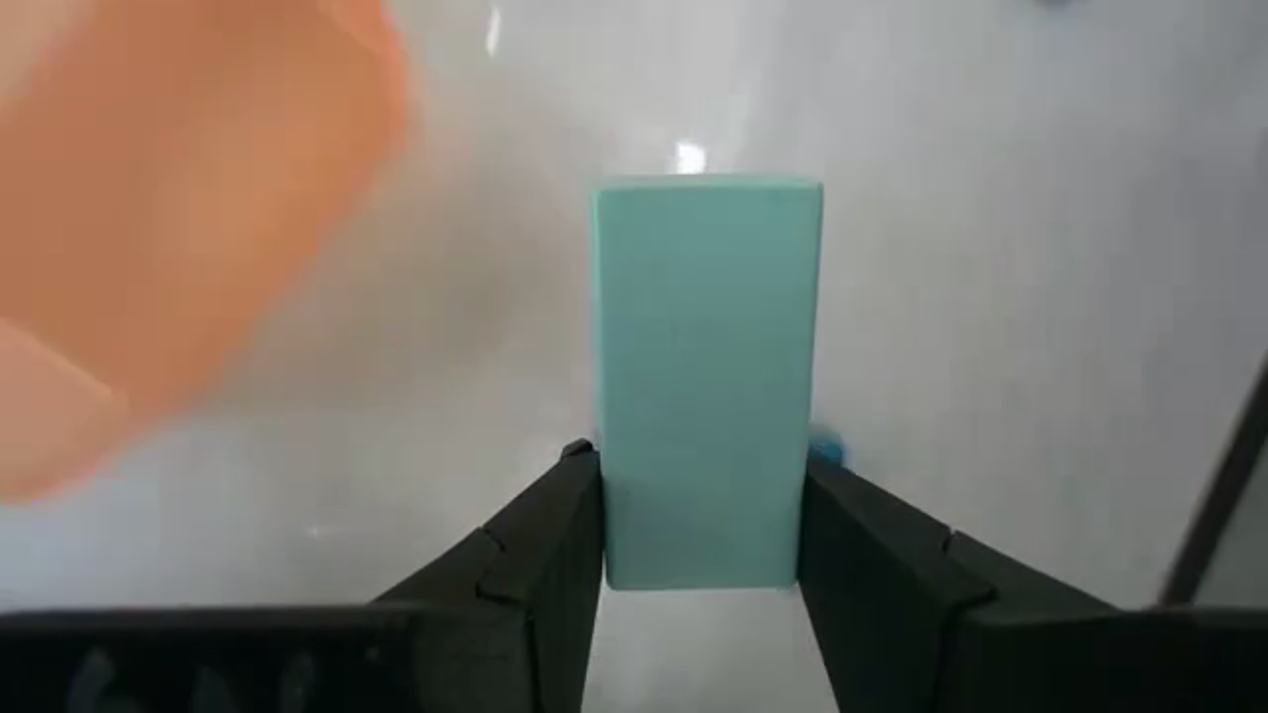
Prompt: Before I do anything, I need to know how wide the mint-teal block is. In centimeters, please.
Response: approximately 2.7 centimetres

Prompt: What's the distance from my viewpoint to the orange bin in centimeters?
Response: approximately 23.2 centimetres

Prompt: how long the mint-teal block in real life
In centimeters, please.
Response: approximately 5.7 centimetres

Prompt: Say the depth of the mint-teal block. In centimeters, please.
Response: approximately 7.8 centimetres

